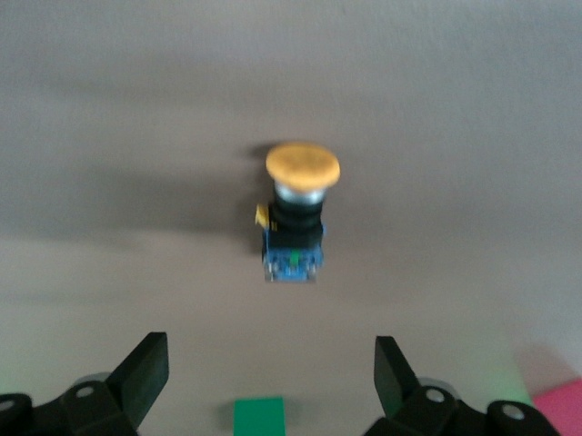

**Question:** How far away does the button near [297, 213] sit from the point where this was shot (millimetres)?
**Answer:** 189 mm

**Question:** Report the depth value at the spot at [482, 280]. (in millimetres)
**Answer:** 276 mm

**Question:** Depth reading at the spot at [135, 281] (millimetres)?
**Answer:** 244 mm

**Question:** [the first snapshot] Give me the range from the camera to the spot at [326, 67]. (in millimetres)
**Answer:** 175 mm

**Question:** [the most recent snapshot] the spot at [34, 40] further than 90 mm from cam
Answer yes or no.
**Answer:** yes

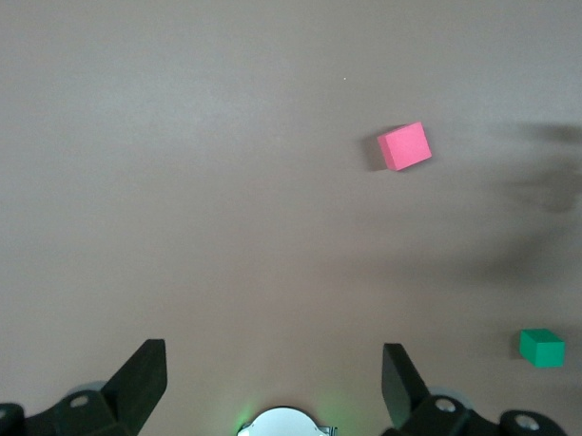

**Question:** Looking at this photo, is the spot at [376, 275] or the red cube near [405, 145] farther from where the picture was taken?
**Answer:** the spot at [376, 275]

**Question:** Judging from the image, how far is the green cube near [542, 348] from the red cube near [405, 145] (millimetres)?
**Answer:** 445 mm

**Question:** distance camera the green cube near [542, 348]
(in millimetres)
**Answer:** 640 mm

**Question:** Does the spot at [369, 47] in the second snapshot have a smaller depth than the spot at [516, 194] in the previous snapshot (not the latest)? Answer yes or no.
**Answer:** no

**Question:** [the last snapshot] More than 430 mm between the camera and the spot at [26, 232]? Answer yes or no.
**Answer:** yes

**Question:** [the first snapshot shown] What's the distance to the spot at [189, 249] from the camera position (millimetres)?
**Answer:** 232 mm

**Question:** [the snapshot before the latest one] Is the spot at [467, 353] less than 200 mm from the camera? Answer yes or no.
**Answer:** no

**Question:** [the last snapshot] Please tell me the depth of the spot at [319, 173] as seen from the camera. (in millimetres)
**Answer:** 651 mm

